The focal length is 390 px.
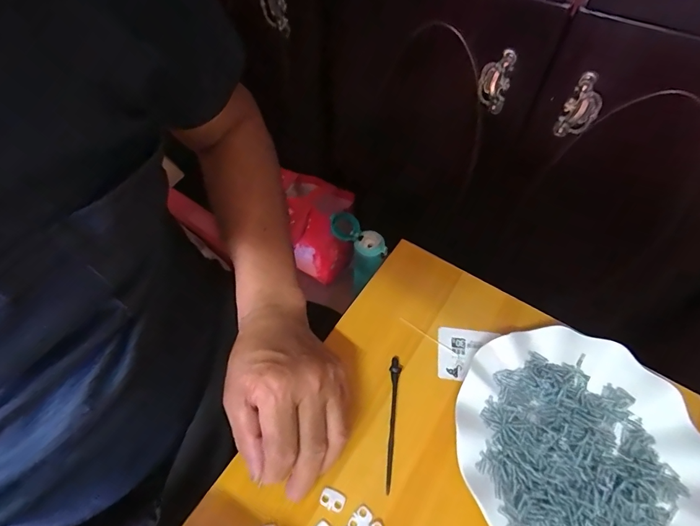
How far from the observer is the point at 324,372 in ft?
0.951

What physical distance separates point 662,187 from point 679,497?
1.840 feet

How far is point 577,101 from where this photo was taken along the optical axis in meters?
0.497

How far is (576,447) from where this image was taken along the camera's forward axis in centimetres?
30.6

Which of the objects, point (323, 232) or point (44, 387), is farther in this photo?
point (323, 232)

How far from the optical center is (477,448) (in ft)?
1.000

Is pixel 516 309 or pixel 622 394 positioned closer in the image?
pixel 622 394

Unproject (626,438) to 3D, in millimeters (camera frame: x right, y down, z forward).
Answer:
(222, 140, 317)

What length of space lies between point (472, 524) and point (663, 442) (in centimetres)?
16.4

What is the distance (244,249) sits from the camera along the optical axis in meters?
0.357

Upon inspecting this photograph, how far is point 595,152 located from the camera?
2.271ft

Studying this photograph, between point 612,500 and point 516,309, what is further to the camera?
point 516,309

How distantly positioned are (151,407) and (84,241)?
163mm

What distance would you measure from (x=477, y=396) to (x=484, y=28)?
1.703 ft

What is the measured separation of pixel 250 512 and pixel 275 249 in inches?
8.21

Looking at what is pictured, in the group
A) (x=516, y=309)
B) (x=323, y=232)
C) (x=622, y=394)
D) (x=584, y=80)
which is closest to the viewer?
(x=622, y=394)

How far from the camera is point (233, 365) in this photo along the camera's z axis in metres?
0.295

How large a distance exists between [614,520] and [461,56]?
0.534 m

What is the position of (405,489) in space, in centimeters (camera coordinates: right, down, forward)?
(4.3, 17.4, 30.4)

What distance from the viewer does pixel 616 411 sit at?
32.7 centimetres

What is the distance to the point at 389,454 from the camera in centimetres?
31.9

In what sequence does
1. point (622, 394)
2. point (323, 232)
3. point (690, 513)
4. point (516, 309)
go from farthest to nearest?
point (323, 232)
point (516, 309)
point (622, 394)
point (690, 513)

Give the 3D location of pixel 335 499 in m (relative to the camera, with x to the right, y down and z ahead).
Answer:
(-0.011, 0.178, 0.298)
